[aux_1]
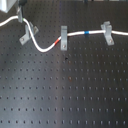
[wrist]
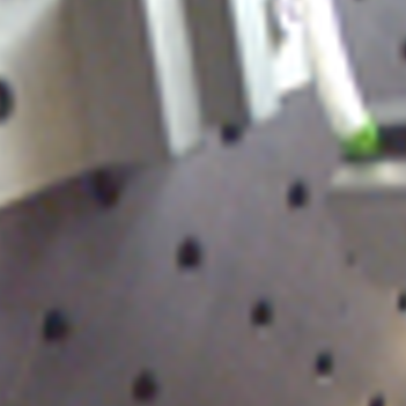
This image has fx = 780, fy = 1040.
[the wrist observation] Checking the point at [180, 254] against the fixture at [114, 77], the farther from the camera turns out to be the point at [180, 254].
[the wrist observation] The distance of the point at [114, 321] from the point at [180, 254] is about one inch.
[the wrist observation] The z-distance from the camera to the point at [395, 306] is nine inches.
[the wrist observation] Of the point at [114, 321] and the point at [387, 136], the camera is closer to the point at [387, 136].
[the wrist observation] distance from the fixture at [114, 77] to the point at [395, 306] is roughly four inches
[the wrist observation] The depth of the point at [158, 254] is seven inches.
